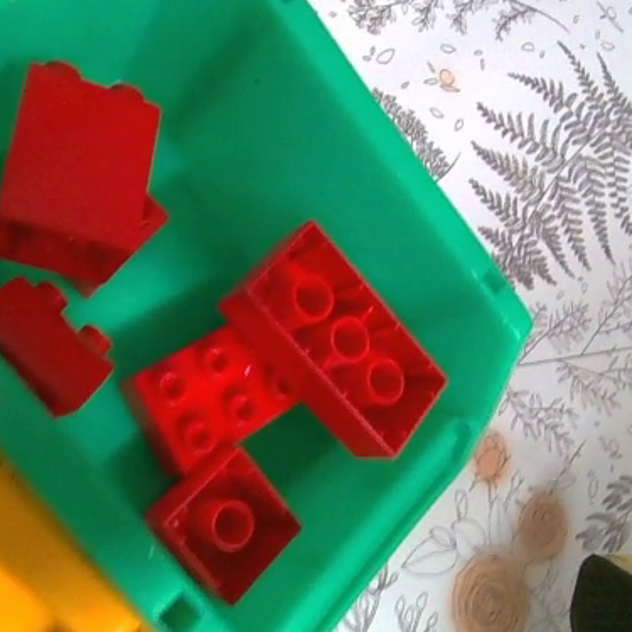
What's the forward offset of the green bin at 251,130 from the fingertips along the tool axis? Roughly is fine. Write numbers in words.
twelve centimetres
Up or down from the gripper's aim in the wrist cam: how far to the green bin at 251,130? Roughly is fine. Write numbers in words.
five centimetres up
